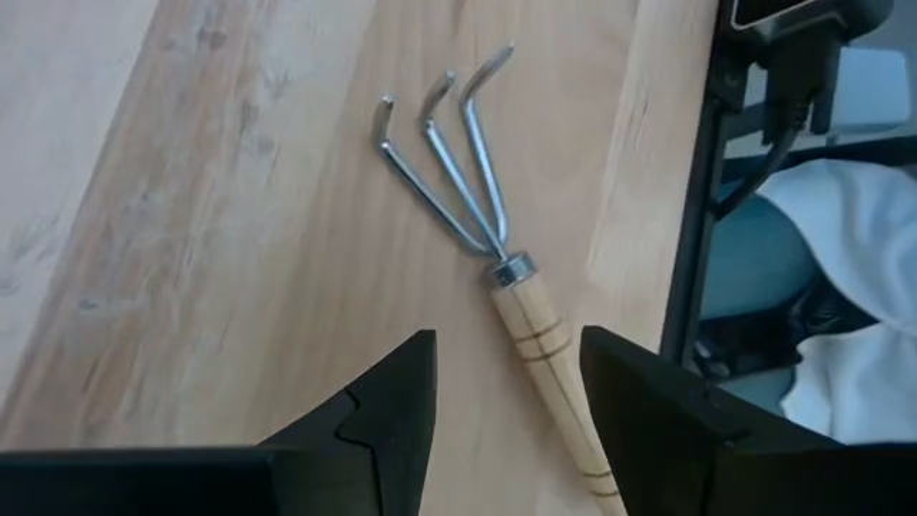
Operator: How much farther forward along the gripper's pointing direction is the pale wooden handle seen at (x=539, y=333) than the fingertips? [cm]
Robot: 2.6 cm.
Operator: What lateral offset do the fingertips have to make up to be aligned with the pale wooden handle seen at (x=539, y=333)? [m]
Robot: Right 0.013 m.
